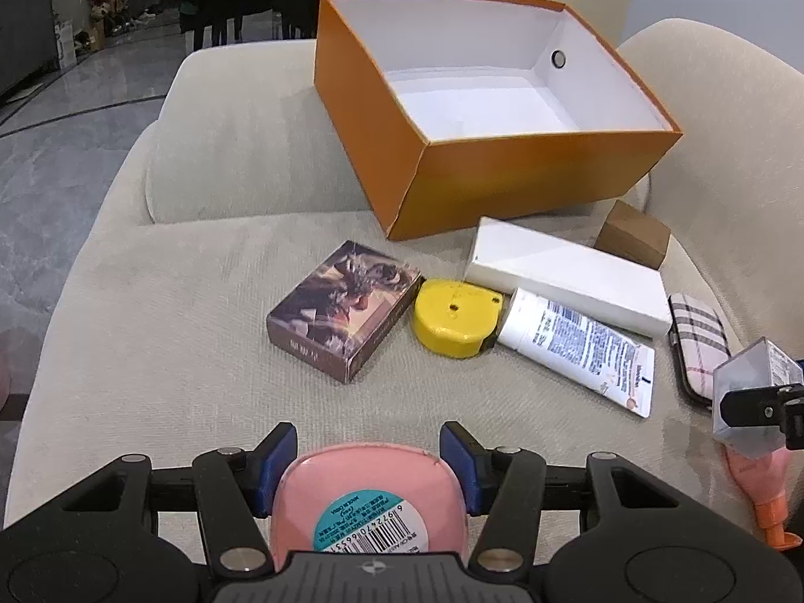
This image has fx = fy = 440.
Q1. To shift a digital zoom from framing the yellow tape measure @ 456,318 to framing the white lotion tube @ 583,347, which horizontal direction must the view pan in the image, right or left?
A1. Right

Q2. Would pulling the orange box @ 536,183 to the left bring it closer to the centre of the photo?
A2. Yes

Q3. If this photo were printed and then turned round through a half circle, which side would the beige sofa seat @ 183,312 be on, right or left?
A3. Right

Q4. Which way in the image would the white lotion tube @ 583,347 need to slide to cover the yellow tape measure @ 456,318, right or left?
A4. Left

Q5. If the beige sofa seat @ 183,312 slid sideways at a constant speed, which way, right or left, would get it out of the photo sooner?
A5. Left

